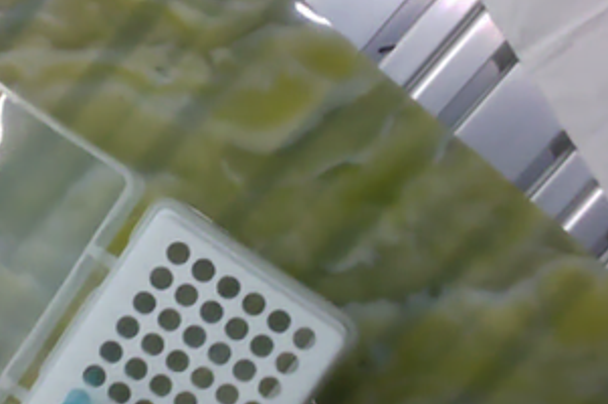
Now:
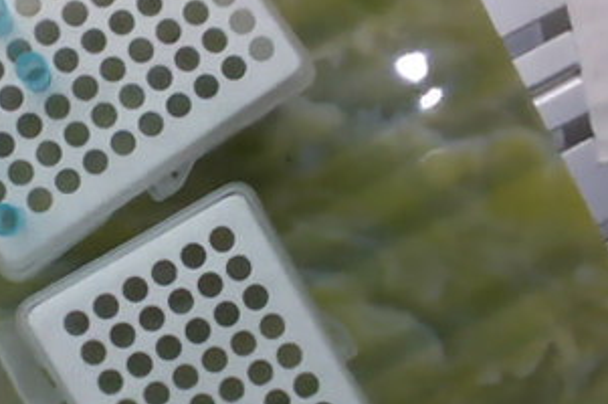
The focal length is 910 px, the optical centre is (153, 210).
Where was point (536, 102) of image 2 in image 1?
[566, 227]
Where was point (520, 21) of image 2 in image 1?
[525, 160]
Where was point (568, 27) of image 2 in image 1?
[573, 148]
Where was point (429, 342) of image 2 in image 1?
out of view
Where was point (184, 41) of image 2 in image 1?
[236, 356]
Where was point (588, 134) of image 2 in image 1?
out of view
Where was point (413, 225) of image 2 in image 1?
[494, 378]
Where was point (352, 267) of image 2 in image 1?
out of view
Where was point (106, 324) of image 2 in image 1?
out of view
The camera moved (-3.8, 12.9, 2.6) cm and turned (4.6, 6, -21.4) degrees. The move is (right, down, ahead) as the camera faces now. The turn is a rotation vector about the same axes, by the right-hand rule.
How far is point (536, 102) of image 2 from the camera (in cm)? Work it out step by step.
In image 1: (566, 227)
Lens distortion: small
With the camera's turn undone = (566, 227) rotated by (-4.6, -6, 21.4) degrees = (415, 425)
Disparity in y = 425 - 102 = 323 px
Pixels from centre = 425 - 210 = 215 px
Depth = (focal length * move down - pixels from centre * move ahead) / disparity = (910 * 12.9 - 215 * 2.6) / 323 = (11739 - 559) / 323 = 11180 / 323 = 34.6 cm
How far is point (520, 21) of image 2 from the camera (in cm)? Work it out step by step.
In image 1: (525, 160)
Lens distortion: small
With the camera's turn undone = (525, 160) rotated by (-4.6, -6, 21.4) degrees = (401, 350)
Disparity in y = 350 - 21 = 329 px
Pixels from centre = 350 - 210 = 140 px
Depth = (focal length * move down - pixels from centre * move ahead) / disparity = (910 * 12.9 - 140 * 2.6) / 329 = (11739 - 364) / 329 = 11375 / 329 = 34.6 cm
